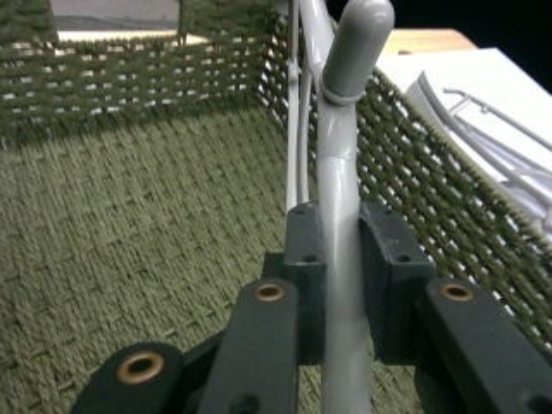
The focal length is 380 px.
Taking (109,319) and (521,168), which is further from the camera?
(521,168)

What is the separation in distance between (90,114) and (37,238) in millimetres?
106

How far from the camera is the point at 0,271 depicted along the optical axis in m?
0.220

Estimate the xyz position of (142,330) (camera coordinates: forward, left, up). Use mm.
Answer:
(220, 76, -70)

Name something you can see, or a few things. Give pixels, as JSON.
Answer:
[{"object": "grey hanger", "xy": [340, 214]}]

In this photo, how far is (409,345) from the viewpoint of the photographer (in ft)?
0.256

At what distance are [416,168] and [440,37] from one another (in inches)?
23.37

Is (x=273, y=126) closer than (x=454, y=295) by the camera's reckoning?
No

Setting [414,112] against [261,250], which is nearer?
[414,112]

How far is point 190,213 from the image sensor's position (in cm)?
27.5

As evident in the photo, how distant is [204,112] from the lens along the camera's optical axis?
1.115 feet

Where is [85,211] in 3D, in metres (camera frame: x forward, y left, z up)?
(0.254, 0.123, -0.003)

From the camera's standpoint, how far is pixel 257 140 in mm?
340

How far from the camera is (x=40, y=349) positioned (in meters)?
0.203

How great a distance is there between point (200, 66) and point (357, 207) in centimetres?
25.0

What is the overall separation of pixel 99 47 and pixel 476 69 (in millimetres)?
600

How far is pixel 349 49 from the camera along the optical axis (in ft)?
0.338

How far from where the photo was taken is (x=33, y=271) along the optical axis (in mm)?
225
